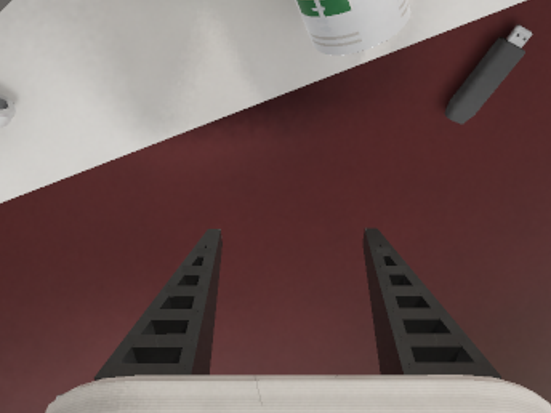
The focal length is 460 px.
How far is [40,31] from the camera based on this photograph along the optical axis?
147 millimetres

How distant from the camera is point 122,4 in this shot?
0.144 meters

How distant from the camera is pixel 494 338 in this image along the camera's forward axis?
0.337 meters

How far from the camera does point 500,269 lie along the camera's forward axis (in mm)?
281

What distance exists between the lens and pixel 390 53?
6.74 inches

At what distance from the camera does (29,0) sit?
14.0cm

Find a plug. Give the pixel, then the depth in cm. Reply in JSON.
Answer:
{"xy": [487, 76], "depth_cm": 17.6}

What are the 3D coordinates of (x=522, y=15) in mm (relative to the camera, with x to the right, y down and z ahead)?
(96, -74, 167)

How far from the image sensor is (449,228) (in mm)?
248

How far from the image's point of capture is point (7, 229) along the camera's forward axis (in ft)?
0.683

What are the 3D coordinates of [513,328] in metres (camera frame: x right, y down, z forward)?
(0.164, 0.082, 0.331)
